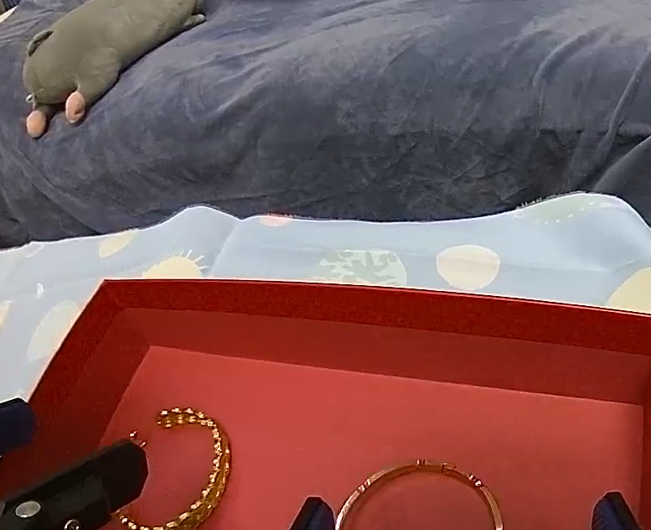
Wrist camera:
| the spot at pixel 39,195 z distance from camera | 96.6 cm |
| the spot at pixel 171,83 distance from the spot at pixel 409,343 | 76.9 cm |
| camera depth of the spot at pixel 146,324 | 24.7 cm |
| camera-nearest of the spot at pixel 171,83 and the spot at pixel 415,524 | The spot at pixel 415,524 |
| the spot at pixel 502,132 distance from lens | 60.2 cm |
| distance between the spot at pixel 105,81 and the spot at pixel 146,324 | 82.3 cm |
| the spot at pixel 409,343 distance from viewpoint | 18.3 cm |
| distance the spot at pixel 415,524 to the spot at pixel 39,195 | 106.0 cm |
